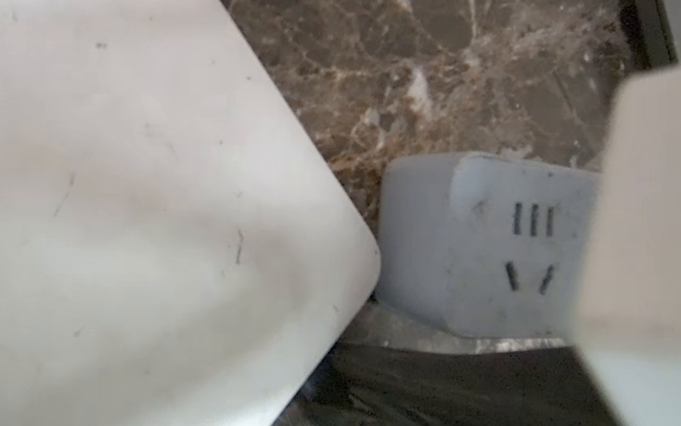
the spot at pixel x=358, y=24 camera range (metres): 0.159
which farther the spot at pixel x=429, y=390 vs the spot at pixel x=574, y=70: spot at pixel x=574, y=70
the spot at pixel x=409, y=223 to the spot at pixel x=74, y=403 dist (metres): 0.094
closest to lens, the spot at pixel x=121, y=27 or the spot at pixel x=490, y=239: spot at pixel x=121, y=27
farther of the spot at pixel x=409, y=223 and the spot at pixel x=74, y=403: spot at pixel x=409, y=223
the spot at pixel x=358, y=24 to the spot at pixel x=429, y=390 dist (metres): 0.091
